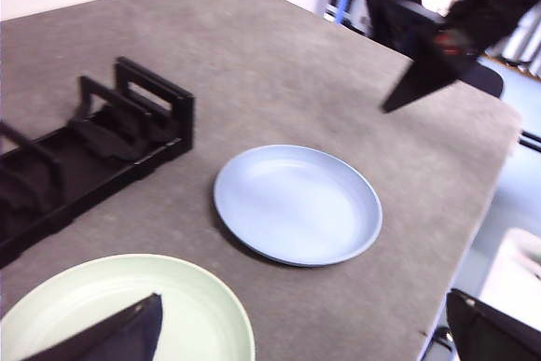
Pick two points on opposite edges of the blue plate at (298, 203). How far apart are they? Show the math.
True size ≈ 20.4 cm
Edge pixels: (214, 205), (381, 205)
Apparent size = 381 - 214 = 167 px
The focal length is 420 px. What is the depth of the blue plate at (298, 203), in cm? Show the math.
Distance from the camera = focal length · true size / apparent size = 420 · 20.4 / 167 = 51.3 cm
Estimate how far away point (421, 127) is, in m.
0.716
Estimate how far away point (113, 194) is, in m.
0.472
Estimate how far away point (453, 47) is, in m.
0.299
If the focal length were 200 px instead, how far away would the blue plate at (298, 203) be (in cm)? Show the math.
Distance from the camera = focal length · true size / apparent size = 200 · 20.4 / 167 = 24.4 cm
